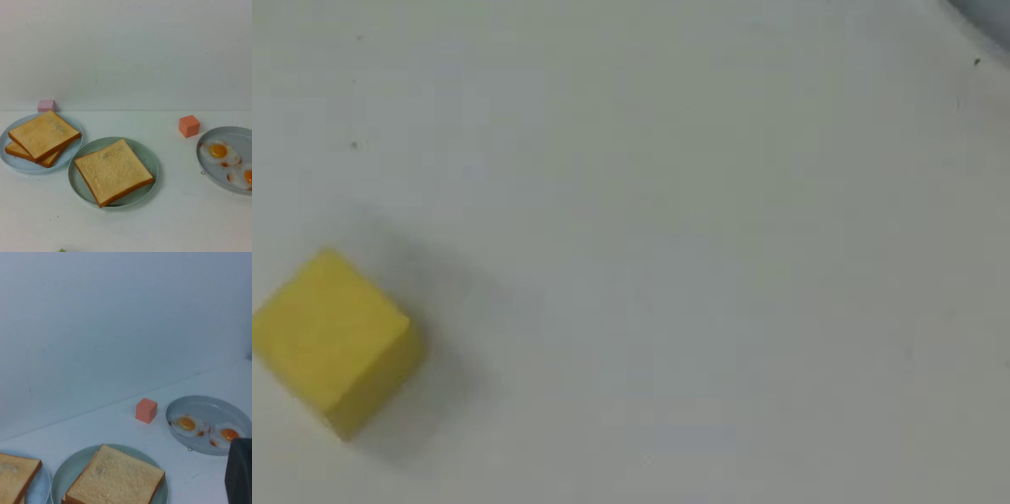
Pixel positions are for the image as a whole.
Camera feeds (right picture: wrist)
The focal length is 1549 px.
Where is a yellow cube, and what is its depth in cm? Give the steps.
Pixel: (334, 341)
Endpoints: (282, 285), (392, 395)
Size in pixels = sqrt((392 - 282)**2 + (395 - 285)**2) = 156 px
Actual size ~ 4.5 cm
Depth = focal length * actual size / size in pixels = 1549 * 4.5 / 156 = 44.7 cm
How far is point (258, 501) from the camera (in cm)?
44.6
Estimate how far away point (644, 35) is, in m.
0.503
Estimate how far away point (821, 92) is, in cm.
49.1
